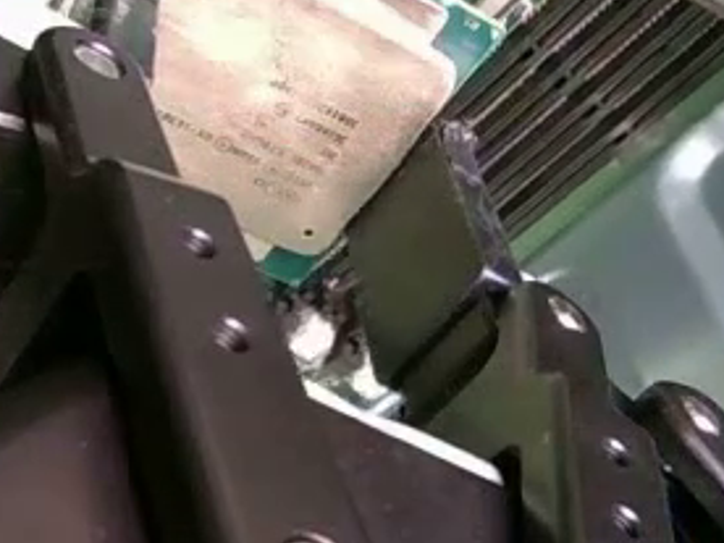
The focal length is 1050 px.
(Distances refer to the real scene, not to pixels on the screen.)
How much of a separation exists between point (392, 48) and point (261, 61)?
0.018 m

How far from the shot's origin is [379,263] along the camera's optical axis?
155 millimetres

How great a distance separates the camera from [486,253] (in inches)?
5.44

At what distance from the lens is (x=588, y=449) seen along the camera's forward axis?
0.333 ft

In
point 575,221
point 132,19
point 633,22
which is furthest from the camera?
point 575,221

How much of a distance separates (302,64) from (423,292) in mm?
36

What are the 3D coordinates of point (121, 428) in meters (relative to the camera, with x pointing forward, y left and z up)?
(0.077, 0.018, -0.012)

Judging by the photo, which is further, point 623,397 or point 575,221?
point 575,221

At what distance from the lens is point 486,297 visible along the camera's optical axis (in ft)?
0.443

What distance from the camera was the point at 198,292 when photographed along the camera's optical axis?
0.274ft

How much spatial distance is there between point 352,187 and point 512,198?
0.291ft

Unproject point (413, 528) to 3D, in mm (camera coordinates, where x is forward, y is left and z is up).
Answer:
(87, -4, -21)

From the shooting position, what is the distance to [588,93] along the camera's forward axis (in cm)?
22.9

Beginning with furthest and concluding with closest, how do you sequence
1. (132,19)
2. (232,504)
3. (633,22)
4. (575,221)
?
(575,221), (633,22), (132,19), (232,504)

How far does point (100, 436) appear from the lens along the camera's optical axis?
0.075 metres

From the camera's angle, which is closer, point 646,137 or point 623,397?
point 623,397

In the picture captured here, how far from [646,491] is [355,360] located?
0.490ft

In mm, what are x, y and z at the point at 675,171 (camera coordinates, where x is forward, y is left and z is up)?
(239, -67, 22)

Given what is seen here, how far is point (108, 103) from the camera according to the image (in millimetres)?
106

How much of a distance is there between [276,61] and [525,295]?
0.047m

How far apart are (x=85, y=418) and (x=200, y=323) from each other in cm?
1.2

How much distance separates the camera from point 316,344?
0.793 ft

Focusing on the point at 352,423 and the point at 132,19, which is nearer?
the point at 352,423
